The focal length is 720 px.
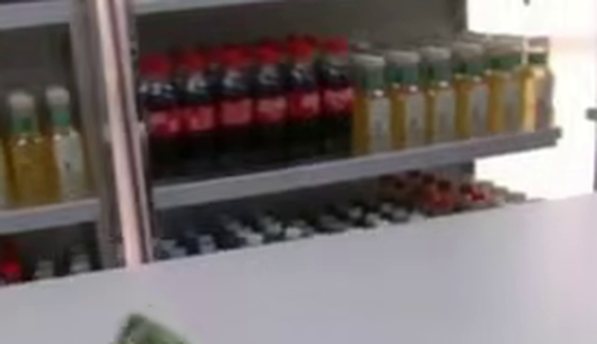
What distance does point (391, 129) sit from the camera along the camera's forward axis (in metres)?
1.523

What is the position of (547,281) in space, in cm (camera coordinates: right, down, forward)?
(17.4, 8.1, 55.3)

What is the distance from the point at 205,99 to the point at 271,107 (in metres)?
0.128

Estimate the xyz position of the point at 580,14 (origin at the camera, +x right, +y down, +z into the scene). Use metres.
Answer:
(0.772, -0.432, 2.303)

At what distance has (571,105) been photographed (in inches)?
92.03

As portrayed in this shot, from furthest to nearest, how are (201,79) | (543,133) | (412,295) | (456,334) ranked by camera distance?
(543,133)
(201,79)
(412,295)
(456,334)

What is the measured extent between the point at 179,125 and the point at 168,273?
0.773m

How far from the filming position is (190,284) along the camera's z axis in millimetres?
569

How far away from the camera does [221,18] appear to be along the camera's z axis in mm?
1642

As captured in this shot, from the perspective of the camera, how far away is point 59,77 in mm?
1535

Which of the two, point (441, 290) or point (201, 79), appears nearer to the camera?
point (441, 290)

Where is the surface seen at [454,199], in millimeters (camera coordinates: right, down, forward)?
(317, 63, 1618)

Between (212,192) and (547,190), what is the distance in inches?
49.50

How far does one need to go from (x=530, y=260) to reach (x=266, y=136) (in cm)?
87.6

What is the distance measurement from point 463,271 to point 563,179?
1827mm

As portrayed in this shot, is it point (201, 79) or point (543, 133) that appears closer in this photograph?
point (201, 79)

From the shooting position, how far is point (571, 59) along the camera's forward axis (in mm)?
2318

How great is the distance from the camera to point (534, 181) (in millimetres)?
2226

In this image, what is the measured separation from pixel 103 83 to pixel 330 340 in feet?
2.754

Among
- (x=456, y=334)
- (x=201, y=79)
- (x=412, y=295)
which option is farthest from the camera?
(x=201, y=79)

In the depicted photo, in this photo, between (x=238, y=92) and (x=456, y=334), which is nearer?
(x=456, y=334)

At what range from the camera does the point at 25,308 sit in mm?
530

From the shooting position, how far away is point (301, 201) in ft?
5.562
